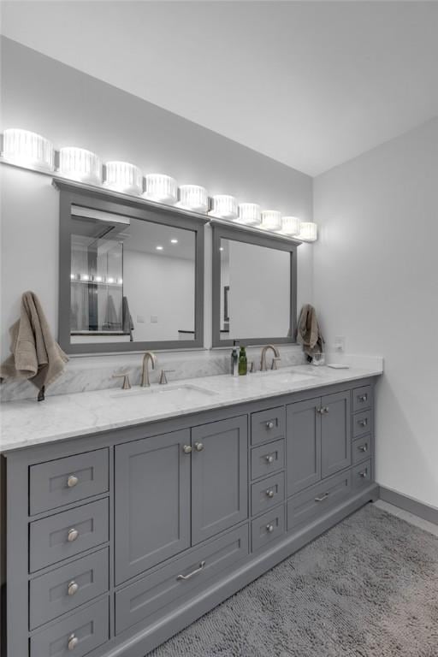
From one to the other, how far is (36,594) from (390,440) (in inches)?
88.1

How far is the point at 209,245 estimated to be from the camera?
86.0 inches

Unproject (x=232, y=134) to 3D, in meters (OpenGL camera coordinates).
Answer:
(0.09, 1.35, -2.25)

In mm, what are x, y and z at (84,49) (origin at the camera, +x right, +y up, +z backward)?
(-651, 1349, -1564)

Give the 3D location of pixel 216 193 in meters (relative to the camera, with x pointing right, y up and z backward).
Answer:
(-0.02, 0.93, -2.23)

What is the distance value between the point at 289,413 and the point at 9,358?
1393mm

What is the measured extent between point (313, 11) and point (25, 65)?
134 cm

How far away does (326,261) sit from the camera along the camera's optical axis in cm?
276

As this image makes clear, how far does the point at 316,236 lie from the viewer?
278 centimetres

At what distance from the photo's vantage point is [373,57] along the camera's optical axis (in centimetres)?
163

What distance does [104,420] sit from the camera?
116cm

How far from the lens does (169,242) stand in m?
2.01

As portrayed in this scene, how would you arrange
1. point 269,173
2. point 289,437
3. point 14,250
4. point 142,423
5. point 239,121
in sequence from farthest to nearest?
point 269,173 > point 239,121 > point 289,437 > point 14,250 > point 142,423

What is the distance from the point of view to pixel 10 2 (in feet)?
4.45

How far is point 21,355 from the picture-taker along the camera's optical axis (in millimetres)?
1358

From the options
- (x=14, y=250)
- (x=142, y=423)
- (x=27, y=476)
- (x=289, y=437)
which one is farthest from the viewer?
(x=289, y=437)

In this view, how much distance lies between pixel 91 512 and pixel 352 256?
7.88 ft

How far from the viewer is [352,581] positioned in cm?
160

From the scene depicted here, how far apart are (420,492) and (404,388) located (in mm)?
684

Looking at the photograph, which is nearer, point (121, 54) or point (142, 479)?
point (142, 479)

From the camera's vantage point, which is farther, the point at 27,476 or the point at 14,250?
the point at 14,250

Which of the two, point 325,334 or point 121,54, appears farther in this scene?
point 325,334

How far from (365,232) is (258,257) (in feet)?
2.73
